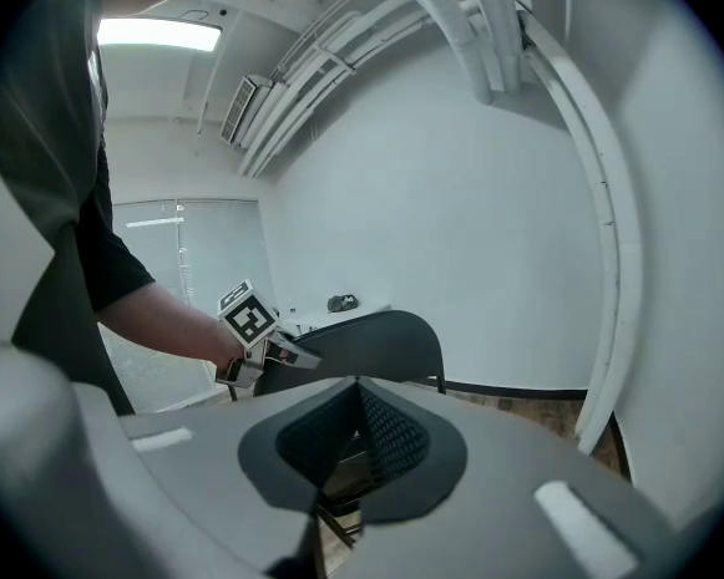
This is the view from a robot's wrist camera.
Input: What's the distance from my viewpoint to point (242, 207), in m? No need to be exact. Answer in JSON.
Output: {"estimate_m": 2.17}
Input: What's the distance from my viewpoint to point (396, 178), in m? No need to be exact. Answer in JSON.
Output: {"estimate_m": 1.29}
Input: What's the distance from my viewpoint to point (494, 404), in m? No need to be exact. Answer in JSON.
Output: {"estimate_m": 1.05}
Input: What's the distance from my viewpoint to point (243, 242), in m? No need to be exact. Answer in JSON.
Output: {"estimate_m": 2.21}
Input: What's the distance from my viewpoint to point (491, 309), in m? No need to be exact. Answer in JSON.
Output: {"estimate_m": 1.06}
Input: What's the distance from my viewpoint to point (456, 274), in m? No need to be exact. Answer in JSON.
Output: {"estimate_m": 1.17}
